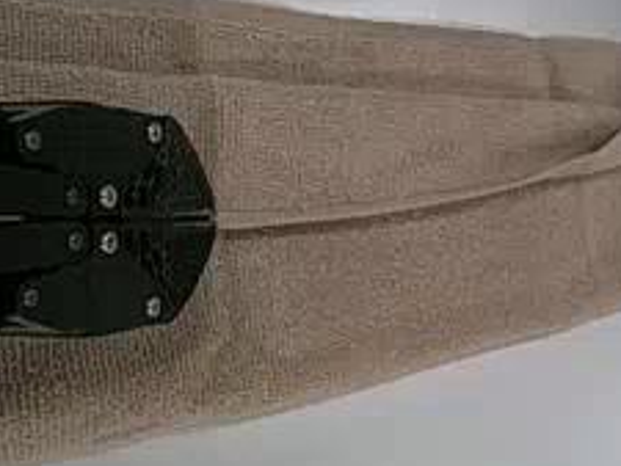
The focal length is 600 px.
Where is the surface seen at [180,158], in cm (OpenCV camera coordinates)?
(-4.0, -2.4, 19.8)

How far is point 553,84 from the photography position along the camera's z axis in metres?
0.300

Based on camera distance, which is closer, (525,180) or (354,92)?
(354,92)

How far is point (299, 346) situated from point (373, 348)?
0.032 meters

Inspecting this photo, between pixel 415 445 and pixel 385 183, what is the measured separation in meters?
0.118

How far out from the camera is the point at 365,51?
255 millimetres

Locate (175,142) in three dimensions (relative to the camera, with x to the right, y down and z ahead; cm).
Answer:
(-4.1, -2.9, 19.7)

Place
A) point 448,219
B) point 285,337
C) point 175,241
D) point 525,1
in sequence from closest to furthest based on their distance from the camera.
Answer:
1. point 175,241
2. point 285,337
3. point 448,219
4. point 525,1

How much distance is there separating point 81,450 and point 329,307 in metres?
0.094

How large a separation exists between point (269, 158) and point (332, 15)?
0.072 metres

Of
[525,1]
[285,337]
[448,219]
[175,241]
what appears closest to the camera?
[175,241]

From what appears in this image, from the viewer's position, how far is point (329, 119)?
243 mm

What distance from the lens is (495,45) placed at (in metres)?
0.286

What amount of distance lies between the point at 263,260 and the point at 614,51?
0.799ft

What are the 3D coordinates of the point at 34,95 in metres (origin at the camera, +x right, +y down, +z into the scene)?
(-0.082, -0.042, 0.197)

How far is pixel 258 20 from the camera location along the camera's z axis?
23.6 cm

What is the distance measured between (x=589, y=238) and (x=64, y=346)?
24.5 centimetres

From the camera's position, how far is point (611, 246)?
30.7cm

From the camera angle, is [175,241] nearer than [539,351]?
Yes

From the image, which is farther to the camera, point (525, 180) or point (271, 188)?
point (525, 180)

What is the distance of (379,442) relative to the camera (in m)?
0.258

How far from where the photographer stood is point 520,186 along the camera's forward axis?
0.923 feet

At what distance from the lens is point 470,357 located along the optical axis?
267 millimetres
